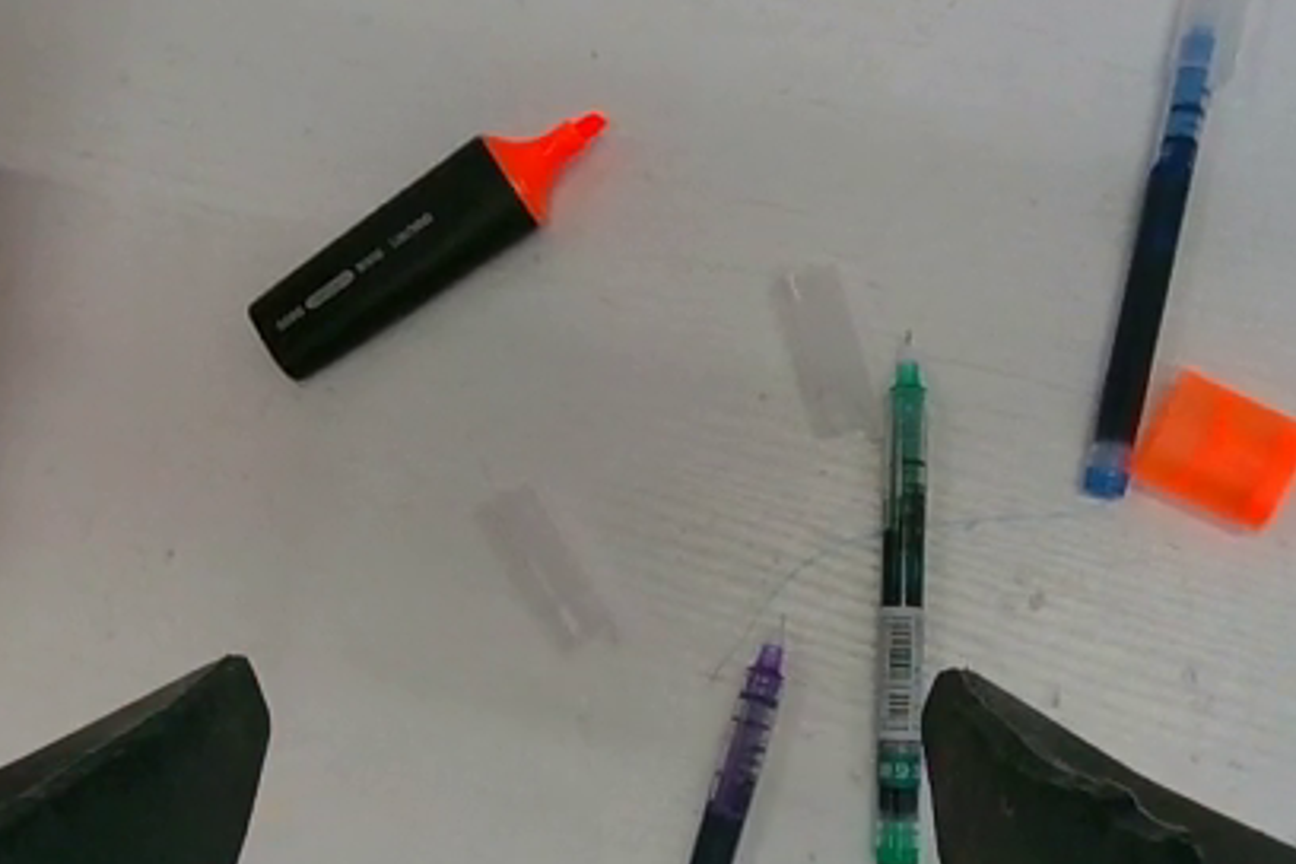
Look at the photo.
the orange cap near (1218, 449) real width: 3.1cm.
